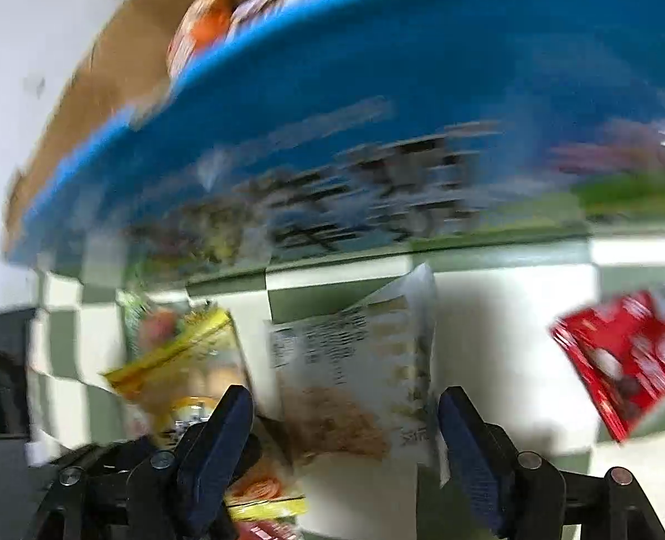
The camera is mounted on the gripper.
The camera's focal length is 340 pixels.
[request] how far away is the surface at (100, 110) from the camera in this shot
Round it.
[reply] 7 inches.
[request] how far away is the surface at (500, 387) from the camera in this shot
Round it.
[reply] 5 inches.
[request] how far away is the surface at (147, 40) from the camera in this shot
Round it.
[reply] 7 inches.
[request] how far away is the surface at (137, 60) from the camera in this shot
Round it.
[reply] 7 inches.
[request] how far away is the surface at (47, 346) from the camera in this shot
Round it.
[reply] 10 inches.
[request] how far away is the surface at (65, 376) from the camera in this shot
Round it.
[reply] 9 inches.
